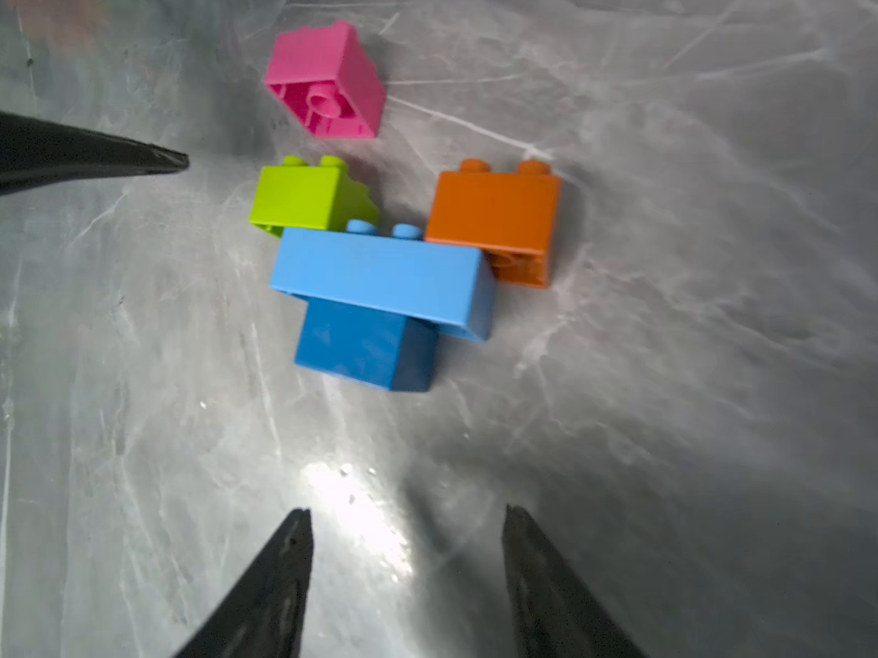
### Sideways adjustment for the orange brick near (x=494, y=209)?
A: right: 2.3 centimeters
B: left: 2.3 centimeters
A

### The distance from the gripper fingertips to the long light-blue brick near (x=382, y=275) is what?
A: 6.1 centimeters
B: 14.3 centimeters
C: 9.3 centimeters
D: 21.9 centimeters
A

### how far is the lime brick near (x=301, y=194) away from the gripper tips
A: 14.3 centimeters
B: 9.2 centimeters
C: 22.2 centimeters
D: 5.9 centimeters
B

### Report the horizontal and vertical correction that brings the gripper in line with the dark blue brick near (x=366, y=345).
A: left: 0.9 centimeters, up: 3.8 centimeters
B: left: 0.9 centimeters, down: 3.8 centimeters
A

